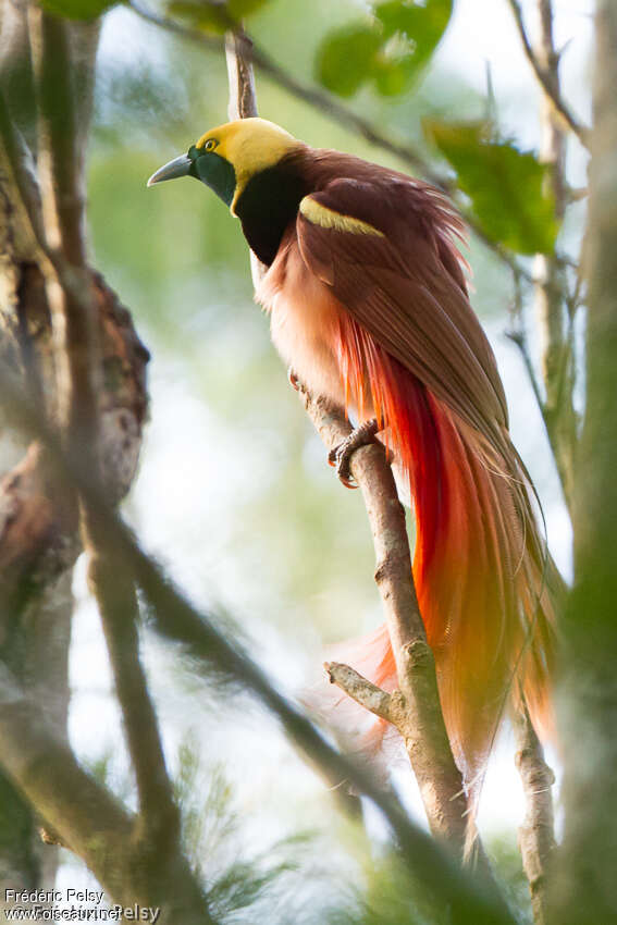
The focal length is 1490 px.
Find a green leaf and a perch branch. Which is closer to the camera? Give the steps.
Green leaf: pixel (500, 185), depth ~ 78.2 cm
Perch branch: pixel (390, 582), depth ~ 117.9 cm
Comparison: 78.2 < 117.9
Answer: green leaf
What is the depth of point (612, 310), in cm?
66.6
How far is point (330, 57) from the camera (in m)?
0.868
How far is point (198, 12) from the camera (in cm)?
85.8
